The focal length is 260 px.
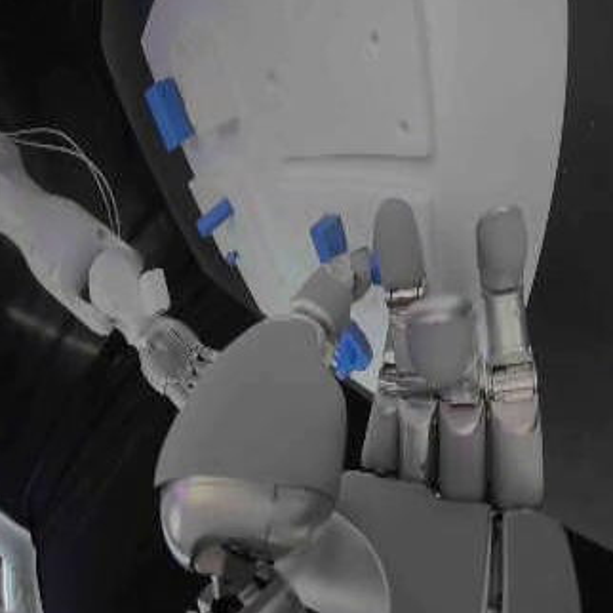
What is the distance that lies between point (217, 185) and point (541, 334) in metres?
0.307

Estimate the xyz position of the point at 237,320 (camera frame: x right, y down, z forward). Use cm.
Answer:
(-30.0, 4.7, 109.8)

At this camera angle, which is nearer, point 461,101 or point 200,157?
point 461,101

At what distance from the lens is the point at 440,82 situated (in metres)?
0.081

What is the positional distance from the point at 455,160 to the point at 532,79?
0.044 m

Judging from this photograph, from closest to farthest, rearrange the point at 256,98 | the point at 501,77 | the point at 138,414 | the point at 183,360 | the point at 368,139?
the point at 501,77 < the point at 368,139 < the point at 256,98 < the point at 183,360 < the point at 138,414

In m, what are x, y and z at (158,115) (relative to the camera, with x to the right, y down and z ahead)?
(-0.161, -0.160, 0.227)

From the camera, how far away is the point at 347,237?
0.159m

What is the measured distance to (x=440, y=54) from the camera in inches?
2.92

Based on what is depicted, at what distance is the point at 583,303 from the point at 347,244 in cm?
13.9

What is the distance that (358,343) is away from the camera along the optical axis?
222mm

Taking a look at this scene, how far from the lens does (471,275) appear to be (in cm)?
11.6

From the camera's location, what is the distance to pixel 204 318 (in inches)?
47.57

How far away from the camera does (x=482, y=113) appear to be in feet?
0.245

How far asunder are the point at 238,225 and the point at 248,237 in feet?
0.051

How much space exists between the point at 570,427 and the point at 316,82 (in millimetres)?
236

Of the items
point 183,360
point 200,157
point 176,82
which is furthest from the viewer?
point 183,360

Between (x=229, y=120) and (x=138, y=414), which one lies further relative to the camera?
(x=138, y=414)

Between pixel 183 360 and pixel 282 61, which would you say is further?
pixel 183 360

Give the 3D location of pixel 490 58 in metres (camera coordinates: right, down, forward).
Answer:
(0.062, -0.075, 0.061)

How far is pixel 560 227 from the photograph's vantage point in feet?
0.241

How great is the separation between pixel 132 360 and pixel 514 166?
1.583 metres

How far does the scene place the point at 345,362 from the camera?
23.9 centimetres
